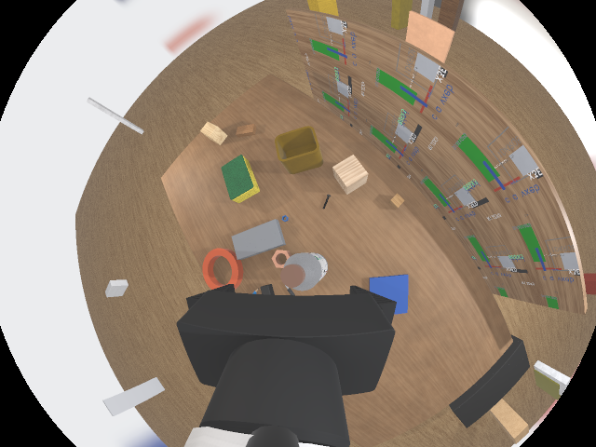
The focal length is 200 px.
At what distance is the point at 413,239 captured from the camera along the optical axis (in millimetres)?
372

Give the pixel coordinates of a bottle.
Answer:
(297, 273)

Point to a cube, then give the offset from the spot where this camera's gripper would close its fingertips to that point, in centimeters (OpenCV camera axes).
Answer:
(350, 174), offset (11.1, -16.2, 20.6)

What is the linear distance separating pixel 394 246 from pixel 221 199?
0.445m

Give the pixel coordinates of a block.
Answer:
[267,290]

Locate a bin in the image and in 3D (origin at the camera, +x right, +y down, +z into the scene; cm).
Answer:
(299, 146), at (0.3, -19.1, 46.1)

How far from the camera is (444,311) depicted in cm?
32.6

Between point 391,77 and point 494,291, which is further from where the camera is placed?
point 494,291

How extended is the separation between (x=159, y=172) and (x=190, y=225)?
179.0 cm

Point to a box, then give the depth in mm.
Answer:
(258, 239), 434 mm

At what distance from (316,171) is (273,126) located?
19.4 centimetres

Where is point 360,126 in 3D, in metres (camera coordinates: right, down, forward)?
(0.246, -0.381, 0.675)

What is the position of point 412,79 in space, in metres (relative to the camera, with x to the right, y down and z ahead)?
(0.255, -0.321, 0.301)

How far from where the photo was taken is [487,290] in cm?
29.9

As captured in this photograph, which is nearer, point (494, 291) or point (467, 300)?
point (467, 300)

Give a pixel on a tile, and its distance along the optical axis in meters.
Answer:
(392, 290), 0.359 meters

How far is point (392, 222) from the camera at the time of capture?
1.277ft

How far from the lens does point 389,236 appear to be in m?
0.387

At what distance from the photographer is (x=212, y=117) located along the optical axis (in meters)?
1.637

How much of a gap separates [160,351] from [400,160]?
2576 millimetres

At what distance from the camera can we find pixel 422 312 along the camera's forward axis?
0.341 meters

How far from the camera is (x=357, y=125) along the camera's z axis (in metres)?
0.694

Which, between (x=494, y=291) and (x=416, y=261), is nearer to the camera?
(x=416, y=261)
